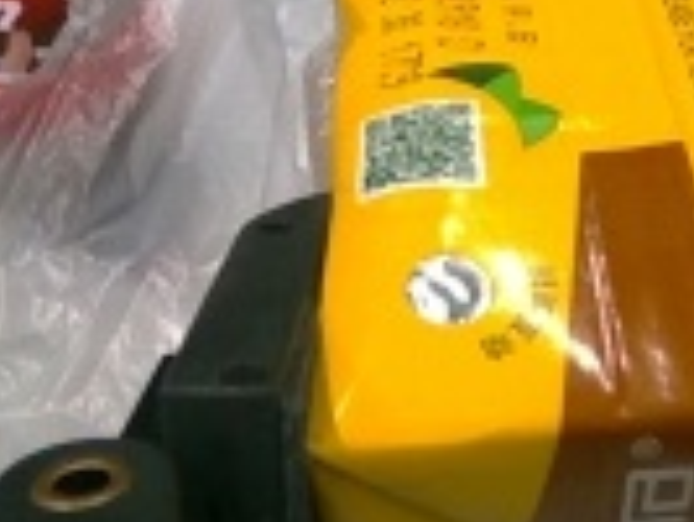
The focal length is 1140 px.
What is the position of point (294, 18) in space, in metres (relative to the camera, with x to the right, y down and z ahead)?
(-0.012, -0.059, 0.275)

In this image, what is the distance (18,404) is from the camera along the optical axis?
0.201 meters

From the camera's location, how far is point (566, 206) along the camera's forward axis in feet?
0.225

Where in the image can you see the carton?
(597,357)

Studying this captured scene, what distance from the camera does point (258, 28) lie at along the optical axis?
256mm

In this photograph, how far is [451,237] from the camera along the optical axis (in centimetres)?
6.8

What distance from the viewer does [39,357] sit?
20.2 centimetres

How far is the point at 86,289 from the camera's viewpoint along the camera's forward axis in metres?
0.206

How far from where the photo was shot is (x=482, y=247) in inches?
2.65

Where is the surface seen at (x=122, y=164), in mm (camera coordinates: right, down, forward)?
(-42, -19, 220)

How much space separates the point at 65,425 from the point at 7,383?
12mm

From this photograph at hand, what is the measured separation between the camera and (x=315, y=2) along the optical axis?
11.14 inches

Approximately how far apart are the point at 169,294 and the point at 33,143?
38mm
